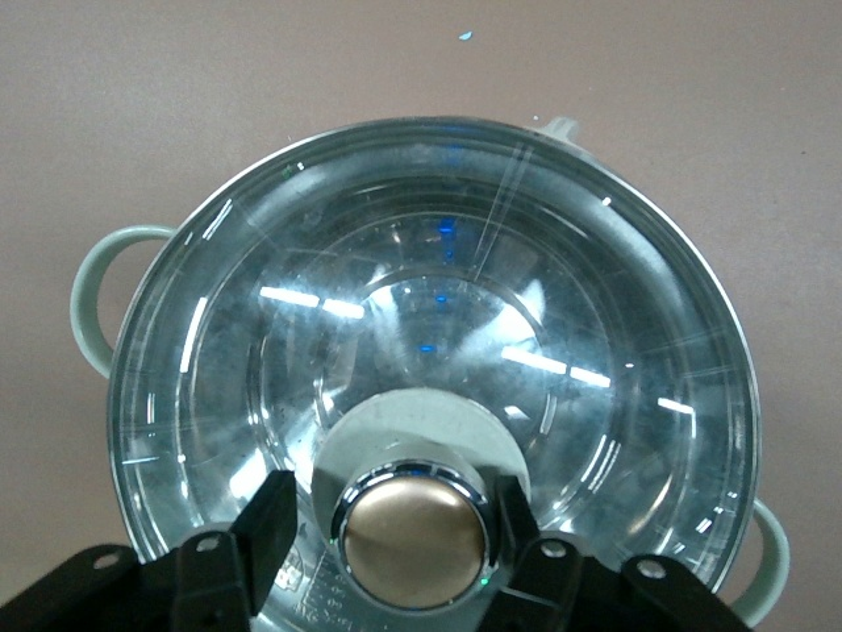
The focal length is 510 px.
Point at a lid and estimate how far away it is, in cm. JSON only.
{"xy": [466, 260], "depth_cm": 26.1}
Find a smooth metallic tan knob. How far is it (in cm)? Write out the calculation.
Position in the image: (413, 536)
Edges: (342, 542), (484, 542)
Size in pixels = 484 − 342 = 142 px
Physical size ≈ 3.7 cm
Distance = focal length × physical size / size in pixels = 510 × 3.7 / 142 = 13.3 cm
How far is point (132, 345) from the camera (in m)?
0.186
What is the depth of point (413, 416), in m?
0.152
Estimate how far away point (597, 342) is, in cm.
25.0
